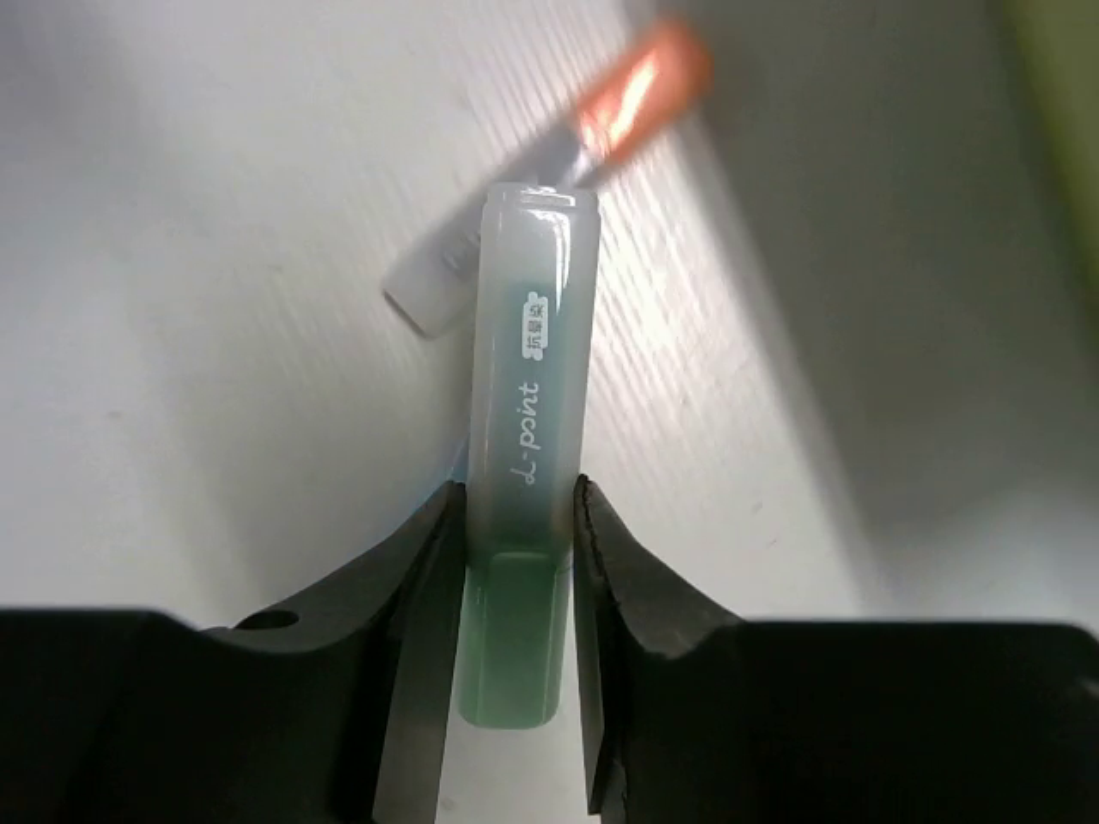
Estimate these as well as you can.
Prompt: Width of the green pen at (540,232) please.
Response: 22 millimeters

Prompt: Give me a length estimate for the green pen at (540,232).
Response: 109 millimeters

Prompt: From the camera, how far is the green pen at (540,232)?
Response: 129 millimeters

